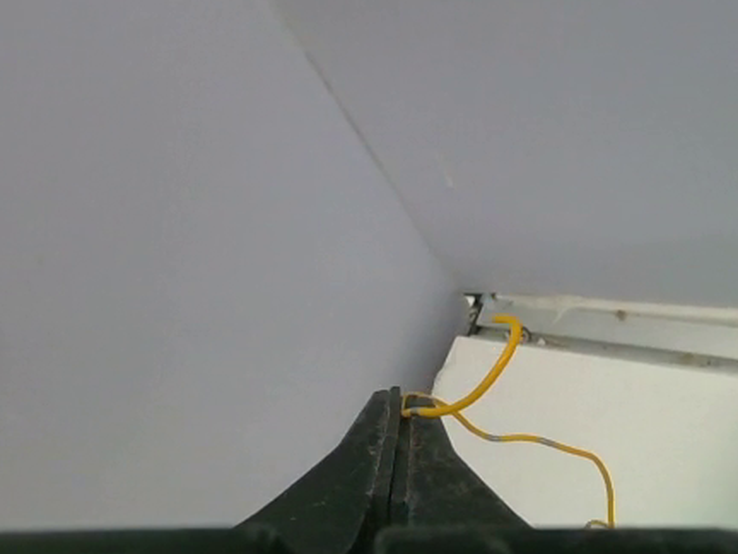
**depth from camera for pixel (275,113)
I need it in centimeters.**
34.1 centimeters

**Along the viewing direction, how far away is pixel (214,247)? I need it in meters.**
0.316 meters

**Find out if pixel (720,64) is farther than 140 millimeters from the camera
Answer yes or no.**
yes

